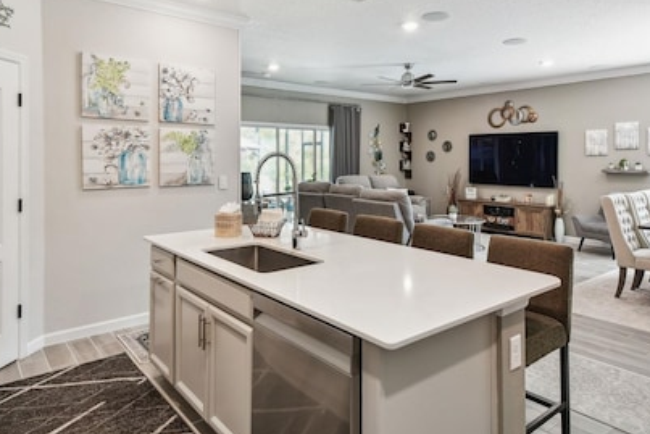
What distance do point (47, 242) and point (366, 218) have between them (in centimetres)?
235

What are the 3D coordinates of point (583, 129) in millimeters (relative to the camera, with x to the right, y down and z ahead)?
(4252, -1450, 7288)

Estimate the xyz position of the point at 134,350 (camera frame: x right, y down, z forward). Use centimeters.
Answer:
(-138, 95, 350)

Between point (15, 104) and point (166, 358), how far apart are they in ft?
6.59

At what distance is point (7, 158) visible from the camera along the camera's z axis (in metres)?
3.10

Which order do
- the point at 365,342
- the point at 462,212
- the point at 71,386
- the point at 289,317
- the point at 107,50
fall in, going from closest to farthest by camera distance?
1. the point at 365,342
2. the point at 289,317
3. the point at 71,386
4. the point at 107,50
5. the point at 462,212

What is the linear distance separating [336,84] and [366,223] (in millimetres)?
5612

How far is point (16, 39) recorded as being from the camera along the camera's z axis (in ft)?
10.1

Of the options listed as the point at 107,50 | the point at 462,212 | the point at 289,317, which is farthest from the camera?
the point at 462,212

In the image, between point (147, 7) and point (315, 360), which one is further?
point (147, 7)

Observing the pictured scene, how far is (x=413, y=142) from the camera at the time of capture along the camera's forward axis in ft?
33.1

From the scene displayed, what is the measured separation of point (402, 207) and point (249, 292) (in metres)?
4.19

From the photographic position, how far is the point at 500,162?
842 cm

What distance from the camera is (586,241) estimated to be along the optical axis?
7695 millimetres

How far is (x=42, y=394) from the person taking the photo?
2918 millimetres

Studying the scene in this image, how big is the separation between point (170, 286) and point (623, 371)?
2.97 metres

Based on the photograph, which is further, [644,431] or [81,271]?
[81,271]

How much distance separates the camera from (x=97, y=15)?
11.5 feet

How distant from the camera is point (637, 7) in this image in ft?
12.6

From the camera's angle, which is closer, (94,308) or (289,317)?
(289,317)

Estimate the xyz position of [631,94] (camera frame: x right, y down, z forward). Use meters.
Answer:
(4.66, -1.87, 6.64)

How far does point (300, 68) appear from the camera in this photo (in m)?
6.85

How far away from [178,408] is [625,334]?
3.40 meters
